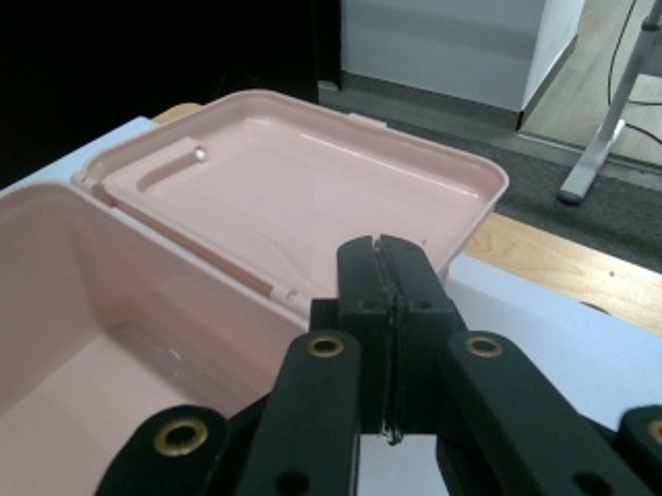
Please tell me the depth of the surface at column 505, row 106 as seen from the camera.
A) 265.9 cm B) 156.8 cm C) 92.4 cm D) 451.0 cm
B)
Which lies at a shorter distance from the camera: the surface at column 611, row 112 or the surface at column 48, row 232?
A) the surface at column 48, row 232 B) the surface at column 611, row 112
A)
Between the surface at column 127, row 174 and the surface at column 478, row 65, which is nearer the lens?
A) the surface at column 478, row 65 B) the surface at column 127, row 174
B)
At what distance from the camera does the surface at column 27, row 370 appear?
A) 29.1 cm B) 15.1 cm
A)
What's the depth to the surface at column 154, row 352?
A) 10.2 cm B) 21.4 cm C) 14.8 cm D) 31.0 cm
D)
Estimate how far the surface at column 48, row 232 lies from the surface at column 478, row 65 in the physical scene.
A) 14.6 cm B) 155.4 cm C) 32.2 cm D) 70.7 cm
B)
